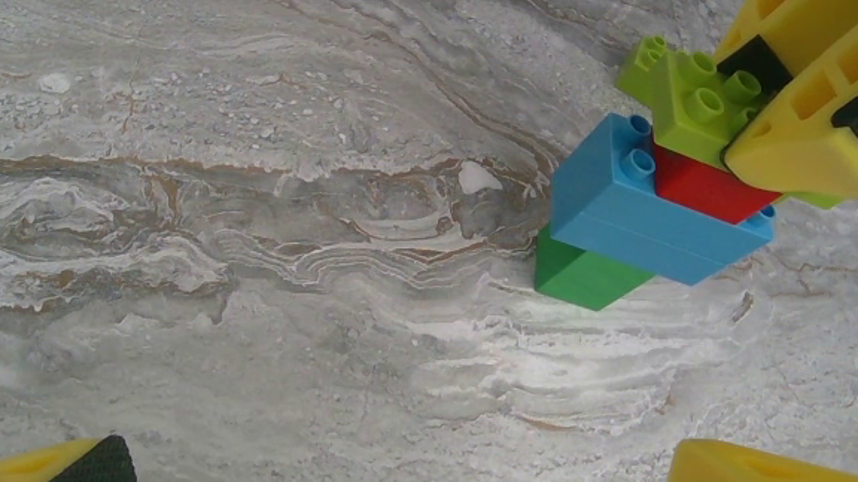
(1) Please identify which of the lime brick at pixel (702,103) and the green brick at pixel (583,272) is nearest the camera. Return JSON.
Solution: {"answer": "lime brick"}
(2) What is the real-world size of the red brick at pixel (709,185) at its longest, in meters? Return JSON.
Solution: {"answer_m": 0.034}
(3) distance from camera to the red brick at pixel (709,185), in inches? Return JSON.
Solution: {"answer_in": 7.0}
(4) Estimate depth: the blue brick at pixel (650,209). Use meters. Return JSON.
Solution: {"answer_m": 0.190}
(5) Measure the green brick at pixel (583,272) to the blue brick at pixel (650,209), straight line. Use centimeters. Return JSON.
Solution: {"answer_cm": 4.9}
